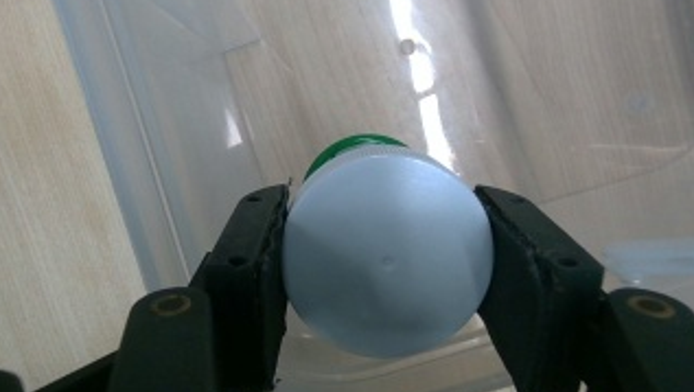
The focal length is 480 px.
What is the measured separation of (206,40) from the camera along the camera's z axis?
0.586 ft

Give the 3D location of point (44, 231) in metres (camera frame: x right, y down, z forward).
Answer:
(-0.121, 0.014, 0.187)

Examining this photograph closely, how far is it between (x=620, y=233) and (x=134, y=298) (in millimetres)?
195

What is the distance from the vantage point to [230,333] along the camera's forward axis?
2.91 inches

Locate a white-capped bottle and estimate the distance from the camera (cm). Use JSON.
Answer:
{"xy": [386, 252], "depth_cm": 8.6}

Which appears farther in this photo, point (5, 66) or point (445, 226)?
point (5, 66)

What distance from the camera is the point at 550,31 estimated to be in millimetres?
179

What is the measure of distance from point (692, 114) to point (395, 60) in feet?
0.38

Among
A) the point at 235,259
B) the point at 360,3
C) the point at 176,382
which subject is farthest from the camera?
the point at 360,3

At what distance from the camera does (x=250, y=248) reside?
0.08 metres

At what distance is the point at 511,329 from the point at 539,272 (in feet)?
0.05

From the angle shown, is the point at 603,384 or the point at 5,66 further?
the point at 5,66

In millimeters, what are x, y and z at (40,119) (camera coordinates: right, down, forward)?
(-119, -30, 182)

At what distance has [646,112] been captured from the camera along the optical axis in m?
0.18

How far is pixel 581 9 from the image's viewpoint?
179 millimetres

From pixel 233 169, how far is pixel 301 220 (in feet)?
0.35

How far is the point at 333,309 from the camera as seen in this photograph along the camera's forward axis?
0.09 metres

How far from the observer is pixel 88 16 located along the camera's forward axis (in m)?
0.08
